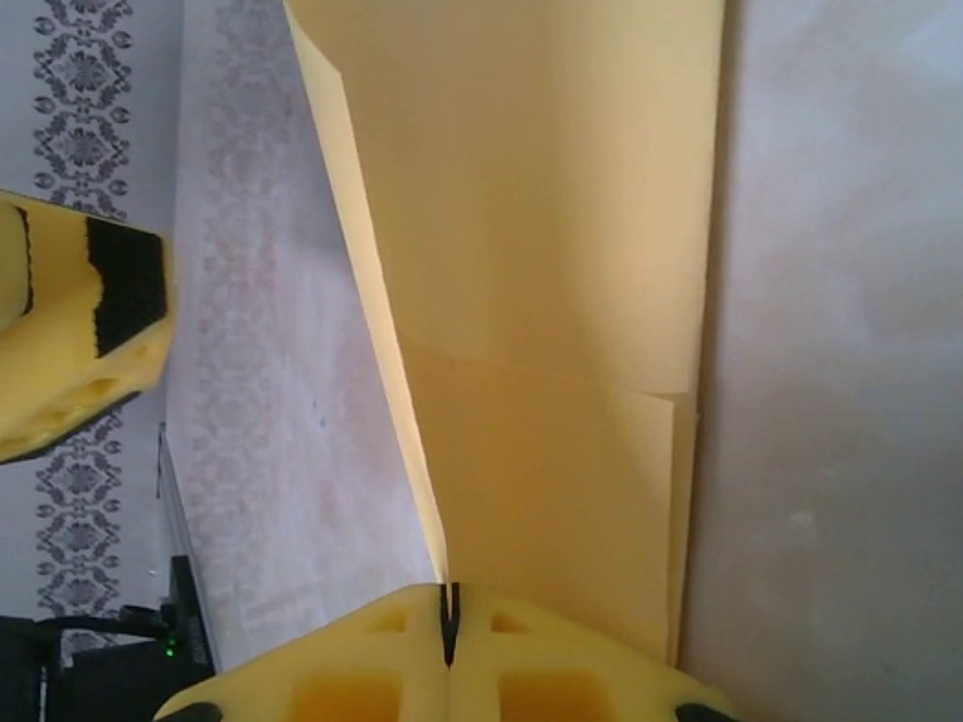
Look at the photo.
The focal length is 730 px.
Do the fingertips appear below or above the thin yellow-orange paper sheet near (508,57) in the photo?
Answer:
below
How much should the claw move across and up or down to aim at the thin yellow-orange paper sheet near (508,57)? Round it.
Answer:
right: 1 centimetre / up: 7 centimetres
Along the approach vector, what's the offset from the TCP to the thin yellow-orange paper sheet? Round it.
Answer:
3 centimetres
